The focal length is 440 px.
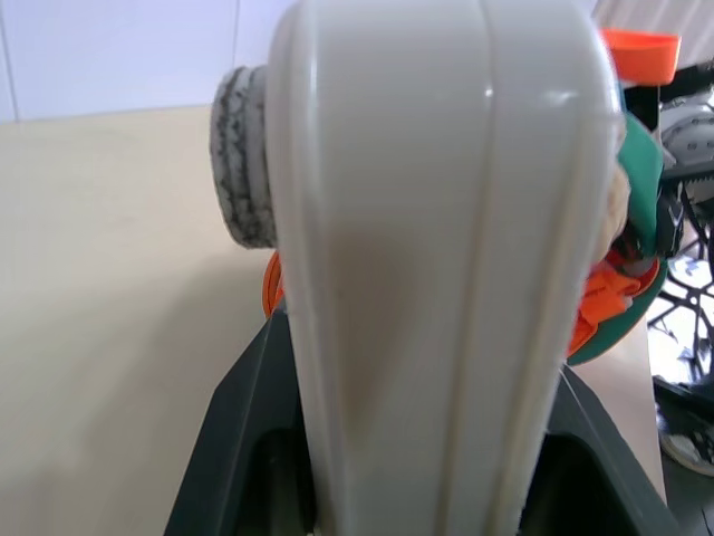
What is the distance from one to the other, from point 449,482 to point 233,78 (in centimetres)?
6.3

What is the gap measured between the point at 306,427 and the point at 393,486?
0.047ft

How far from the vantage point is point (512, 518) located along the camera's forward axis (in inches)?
2.41

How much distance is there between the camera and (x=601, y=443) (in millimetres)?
61

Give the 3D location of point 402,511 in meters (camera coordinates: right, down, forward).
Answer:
(0.006, 0.034, 0.060)

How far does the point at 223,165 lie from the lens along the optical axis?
0.061 meters

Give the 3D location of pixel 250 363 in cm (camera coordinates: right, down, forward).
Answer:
(-1.7, 1.5, 7.1)

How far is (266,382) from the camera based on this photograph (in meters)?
0.066

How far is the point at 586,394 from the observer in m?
0.069

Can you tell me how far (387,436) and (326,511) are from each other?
0.015 meters

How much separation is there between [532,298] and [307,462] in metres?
0.038

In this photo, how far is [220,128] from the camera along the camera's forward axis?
60 millimetres

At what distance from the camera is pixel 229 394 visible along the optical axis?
2.56 inches

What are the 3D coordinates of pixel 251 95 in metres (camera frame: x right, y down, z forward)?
(-0.014, -0.024, 0.060)

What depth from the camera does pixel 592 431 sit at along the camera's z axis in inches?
2.46

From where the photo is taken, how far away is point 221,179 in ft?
0.202
